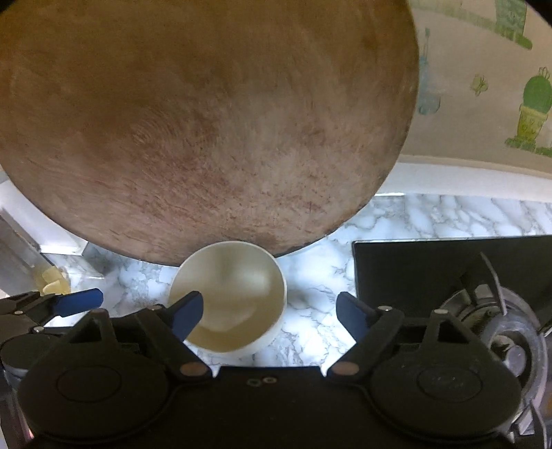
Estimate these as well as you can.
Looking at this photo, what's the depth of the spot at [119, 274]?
324 millimetres or so.
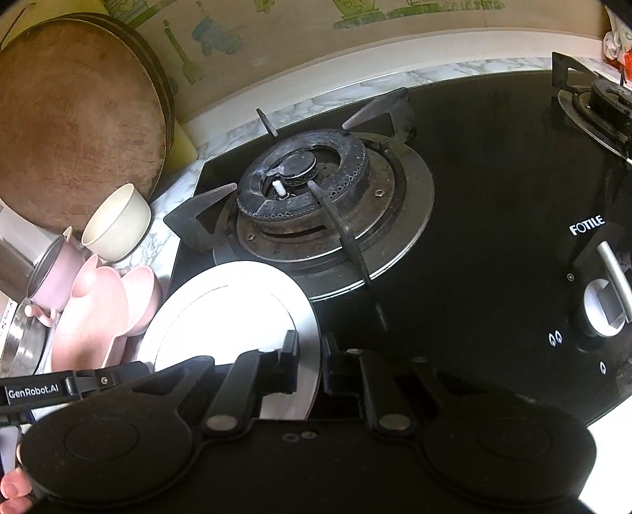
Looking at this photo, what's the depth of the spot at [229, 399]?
66 millimetres or so.
